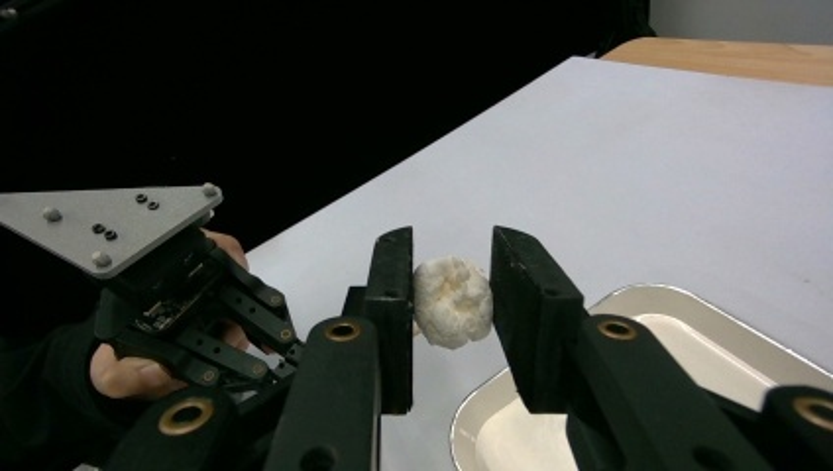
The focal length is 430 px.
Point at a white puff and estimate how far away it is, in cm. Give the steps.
Location: (452, 289)
Edge pixels: (453, 258), (453, 348)
Apparent size = 348 − 258 = 90 px
True size ≈ 1.8 cm
Distance from the camera = focal length × true size ÷ apparent size = 430 × 1.8 ÷ 90 = 8.6 cm
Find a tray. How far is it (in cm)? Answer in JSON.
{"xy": [507, 438], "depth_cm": 21.9}
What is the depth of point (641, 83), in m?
0.434
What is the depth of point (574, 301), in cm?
7.0
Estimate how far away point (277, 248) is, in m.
0.484
